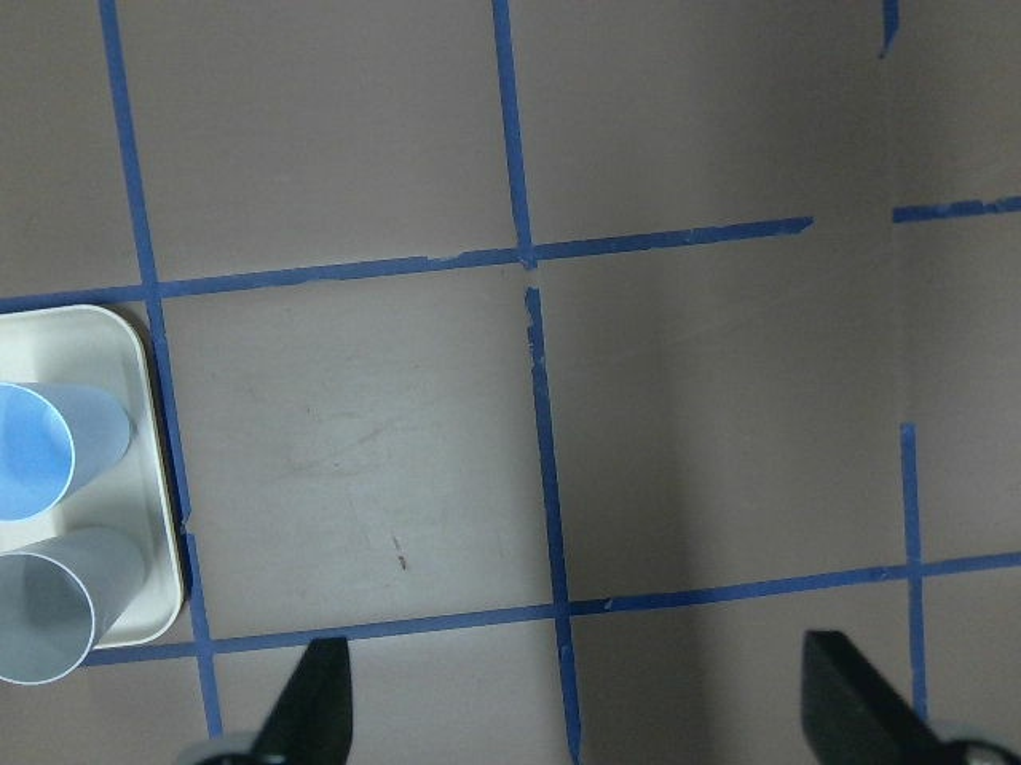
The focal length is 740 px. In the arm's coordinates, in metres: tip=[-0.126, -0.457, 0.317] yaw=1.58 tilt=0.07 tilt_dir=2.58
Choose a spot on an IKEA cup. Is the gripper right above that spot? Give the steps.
IKEA cup: pixel (75, 572)
Where the gripper would land: (520, 444)
Offset right in the picture ≈ -0.247 m
Offset up in the picture ≈ -0.053 m
Picture right, in the arm's axes = (cos(yaw), sin(yaw)) = (cos(1.58), sin(1.58)) = (-0.009, 1.000)
Picture up, in the arm's axes = (-sin(yaw), cos(yaw)) = (-1.000, -0.009)
Move = offset right · picture right + offset up · picture up = -0.247 · (-0.009, 1.000) + (-0.053) · (-1.000, -0.009) = (0.055, -0.247) m
Target = tip + move = (-0.126, -0.457) + (0.055, -0.247) = (-0.071, -0.704) m
Length of the move = √(0.055² + (-0.247)²) = 0.253 m
Lined up (within 0.02 m)? 0.253 ≥ 0.02, so no
